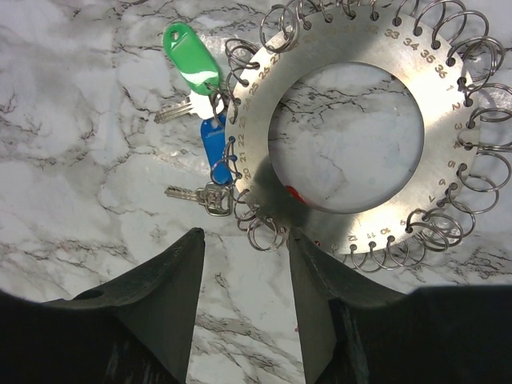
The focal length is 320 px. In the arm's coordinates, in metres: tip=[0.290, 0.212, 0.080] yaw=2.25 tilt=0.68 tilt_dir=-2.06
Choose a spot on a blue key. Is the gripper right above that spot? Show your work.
Blue key: pixel (212, 132)
Going straight down, the gripper lands at: (275, 203)
Gap right in the image ~ -0.044 m
Gap up in the image ~ 0.044 m
Image right, in the arm's axes = (cos(yaw), sin(yaw)) = (cos(2.25), sin(2.25)) = (-0.628, 0.778)
Image up, in the arm's axes = (-sin(yaw), cos(yaw)) = (-0.778, -0.628)
Move = gap right * image right + gap up * image up = -0.044 * (-0.628, 0.778) + 0.044 * (-0.778, -0.628) = (-0.007, -0.062) m
Goal = tip + move = (0.290, 0.212) + (-0.007, -0.062) = (0.283, 0.150) m
Length of the move = sqrt((-0.007)**2 + (-0.062)**2) = 0.062 m
Lined up (within 0.02 m)? 0.062 >= 0.02, so no
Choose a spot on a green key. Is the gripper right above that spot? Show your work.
Green key: pixel (194, 62)
Going straight down, the gripper lands at: (275, 203)
Gap right in the image ~ -0.053 m
Gap up in the image ~ 0.088 m
Image right, in the arm's axes = (cos(yaw), sin(yaw)) = (cos(2.25), sin(2.25)) = (-0.628, 0.778)
Image up, in the arm's axes = (-sin(yaw), cos(yaw)) = (-0.778, -0.628)
Move = gap right * image right + gap up * image up = -0.053 * (-0.628, 0.778) + 0.088 * (-0.778, -0.628) = (-0.035, -0.096) m
Goal = tip + move = (0.290, 0.212) + (-0.035, -0.096) = (0.255, 0.116) m
Length of the move = sqrt((-0.035)**2 + (-0.096)**2) = 0.102 m
Lined up (within 0.02 m)? 0.102 >= 0.02, so no
